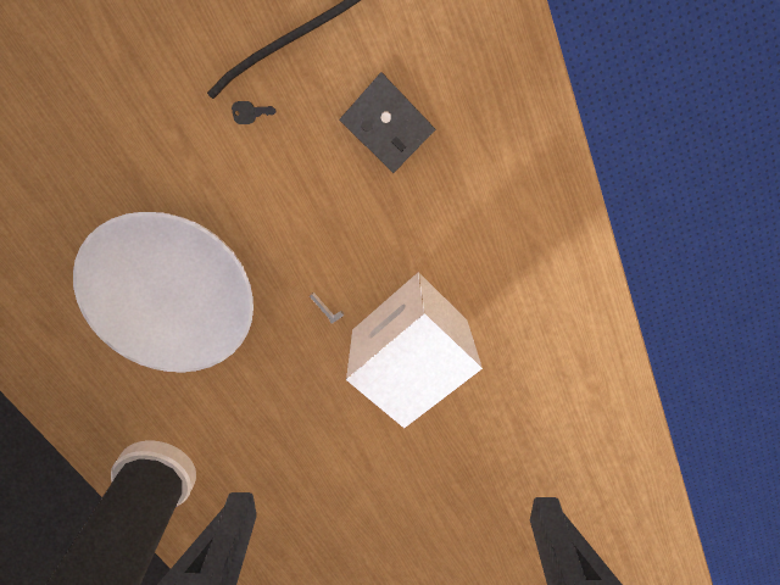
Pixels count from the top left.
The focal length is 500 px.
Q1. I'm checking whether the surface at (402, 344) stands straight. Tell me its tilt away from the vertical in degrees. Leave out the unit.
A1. 90

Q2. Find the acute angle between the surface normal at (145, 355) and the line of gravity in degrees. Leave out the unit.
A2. 65

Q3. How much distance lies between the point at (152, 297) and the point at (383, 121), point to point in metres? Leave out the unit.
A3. 0.280

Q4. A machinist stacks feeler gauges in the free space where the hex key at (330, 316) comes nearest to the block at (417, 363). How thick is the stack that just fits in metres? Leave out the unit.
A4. 0.017

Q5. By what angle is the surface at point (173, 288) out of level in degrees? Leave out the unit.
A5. 0

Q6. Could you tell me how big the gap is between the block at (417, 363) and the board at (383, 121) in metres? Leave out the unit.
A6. 0.099

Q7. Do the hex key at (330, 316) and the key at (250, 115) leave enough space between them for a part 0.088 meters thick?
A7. yes

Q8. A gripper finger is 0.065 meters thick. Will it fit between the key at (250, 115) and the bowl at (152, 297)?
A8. yes

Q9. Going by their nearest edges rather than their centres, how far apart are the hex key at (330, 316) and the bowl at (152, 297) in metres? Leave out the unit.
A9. 0.055

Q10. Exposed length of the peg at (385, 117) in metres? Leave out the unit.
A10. 0.012

